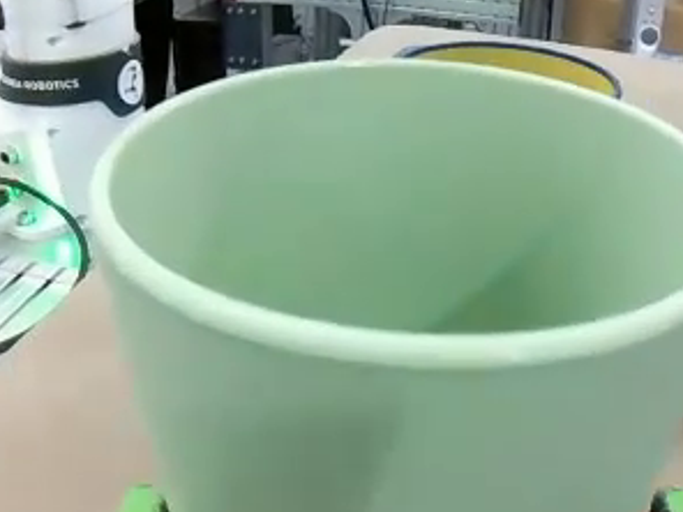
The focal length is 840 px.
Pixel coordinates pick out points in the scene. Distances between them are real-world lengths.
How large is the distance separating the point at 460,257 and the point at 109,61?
0.561 meters

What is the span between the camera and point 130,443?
0.289 m

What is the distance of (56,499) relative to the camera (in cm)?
26.4

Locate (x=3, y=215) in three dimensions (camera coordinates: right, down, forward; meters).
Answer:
(-0.280, -0.034, 0.650)

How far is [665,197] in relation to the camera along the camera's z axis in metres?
0.102

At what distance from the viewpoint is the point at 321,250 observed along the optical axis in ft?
0.428

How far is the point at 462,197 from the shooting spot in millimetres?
127

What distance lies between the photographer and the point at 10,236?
0.648 m

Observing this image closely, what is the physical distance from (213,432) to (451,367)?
0.027 metres

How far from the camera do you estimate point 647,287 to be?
4.25 inches

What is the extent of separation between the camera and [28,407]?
304mm

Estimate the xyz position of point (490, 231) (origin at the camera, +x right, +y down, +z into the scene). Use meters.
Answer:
(0.023, -0.004, 0.128)

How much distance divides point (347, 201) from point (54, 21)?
545 millimetres

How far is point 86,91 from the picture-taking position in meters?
0.627

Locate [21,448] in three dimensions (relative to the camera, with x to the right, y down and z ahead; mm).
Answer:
(-118, 70, 285)
